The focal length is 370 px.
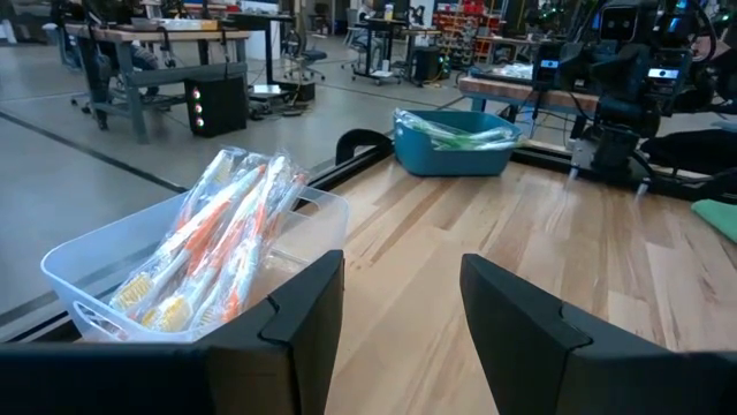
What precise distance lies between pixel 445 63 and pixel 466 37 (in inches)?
19.98

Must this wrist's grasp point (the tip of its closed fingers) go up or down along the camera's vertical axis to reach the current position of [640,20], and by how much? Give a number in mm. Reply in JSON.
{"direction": "up", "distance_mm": 262}

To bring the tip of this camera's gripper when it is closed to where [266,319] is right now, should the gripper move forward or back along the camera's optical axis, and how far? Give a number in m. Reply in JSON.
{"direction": "back", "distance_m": 0.043}

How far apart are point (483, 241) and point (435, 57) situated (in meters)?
6.009

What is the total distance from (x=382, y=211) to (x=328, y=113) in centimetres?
422.7

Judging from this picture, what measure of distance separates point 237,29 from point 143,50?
86.8 centimetres

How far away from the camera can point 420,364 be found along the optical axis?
0.285 metres

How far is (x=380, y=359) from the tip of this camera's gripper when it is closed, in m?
0.202

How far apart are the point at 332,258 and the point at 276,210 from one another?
23.1 cm

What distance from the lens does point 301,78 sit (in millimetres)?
5043

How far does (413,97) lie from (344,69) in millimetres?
1890

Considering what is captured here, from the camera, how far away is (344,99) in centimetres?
511.3

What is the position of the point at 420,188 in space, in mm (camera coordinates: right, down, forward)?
(76, -34, 576)

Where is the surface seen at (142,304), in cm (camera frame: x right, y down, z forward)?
(-14.2, 5.8, 22.9)

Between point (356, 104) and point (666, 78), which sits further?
point (356, 104)

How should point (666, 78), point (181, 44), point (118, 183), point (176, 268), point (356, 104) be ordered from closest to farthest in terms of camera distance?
1. point (176, 268)
2. point (666, 78)
3. point (118, 183)
4. point (181, 44)
5. point (356, 104)

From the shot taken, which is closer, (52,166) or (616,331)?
(616,331)

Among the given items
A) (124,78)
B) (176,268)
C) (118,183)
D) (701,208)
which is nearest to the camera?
(176,268)

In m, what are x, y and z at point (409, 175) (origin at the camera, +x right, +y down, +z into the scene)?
(0.063, -0.057, 0.616)

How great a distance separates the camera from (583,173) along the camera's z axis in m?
0.664

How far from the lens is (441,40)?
228.15 inches

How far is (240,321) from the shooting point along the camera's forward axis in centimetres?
6.7

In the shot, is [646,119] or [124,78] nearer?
[646,119]

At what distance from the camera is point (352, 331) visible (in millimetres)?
310

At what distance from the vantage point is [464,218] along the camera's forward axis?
50.1cm

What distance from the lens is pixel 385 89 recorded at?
573.5cm

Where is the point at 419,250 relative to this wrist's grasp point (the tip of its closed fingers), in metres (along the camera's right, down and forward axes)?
(0.045, 0.026, 0.316)
